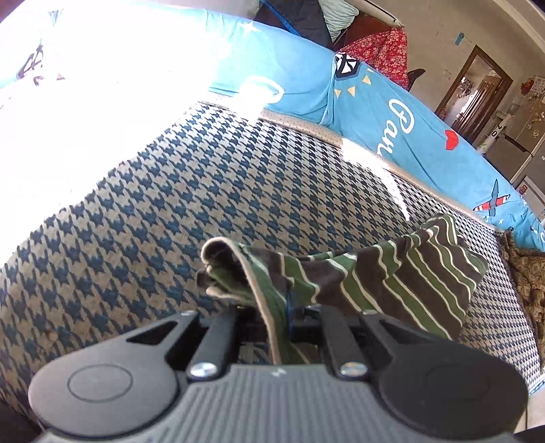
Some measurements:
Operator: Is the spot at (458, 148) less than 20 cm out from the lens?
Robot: no
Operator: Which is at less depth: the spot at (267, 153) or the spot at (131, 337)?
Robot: the spot at (131, 337)
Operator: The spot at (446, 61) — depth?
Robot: 252.1 cm
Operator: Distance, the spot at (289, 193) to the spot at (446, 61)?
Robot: 421.6 cm
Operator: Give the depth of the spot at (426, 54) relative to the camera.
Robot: 256.4 cm
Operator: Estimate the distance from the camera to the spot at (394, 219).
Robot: 38.8 cm
